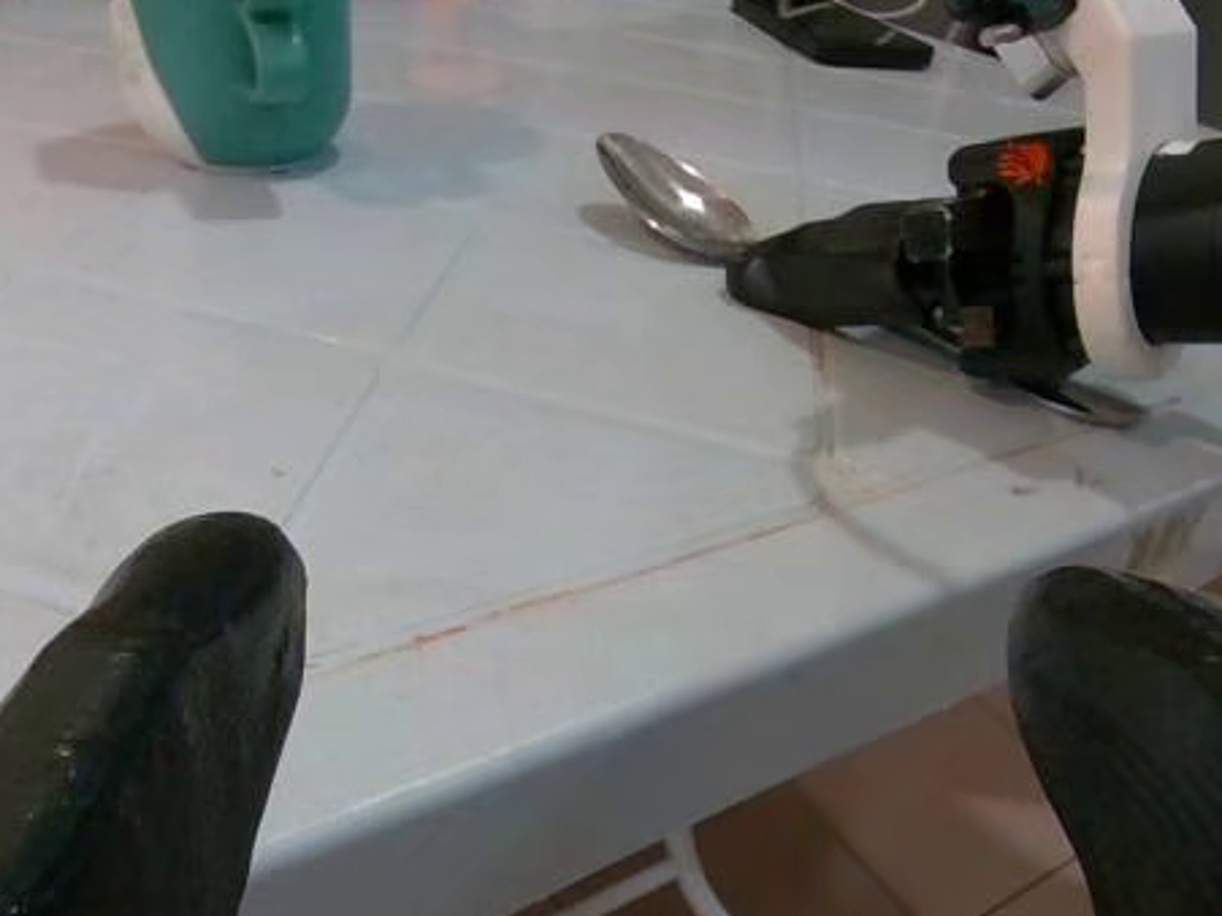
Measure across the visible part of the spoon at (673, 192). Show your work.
True size ~ 2.6 cm
Endpoints: (645, 226), (694, 169)
Size in the image = sqrt((694 - 645)**2 + (226 - 169)**2) = 75 px
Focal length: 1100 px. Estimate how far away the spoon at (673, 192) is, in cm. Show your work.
Distance from the camera = focal length * true size / size in the image = 1100 * 2.6 / 75 = 38.1 cm
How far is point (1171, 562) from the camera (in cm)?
27.6
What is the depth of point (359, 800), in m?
0.170
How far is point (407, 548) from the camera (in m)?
0.221
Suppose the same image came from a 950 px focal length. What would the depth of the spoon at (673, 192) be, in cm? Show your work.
Distance from the camera = focal length * true size / size in the image = 950 * 2.6 / 75 = 32.9 cm
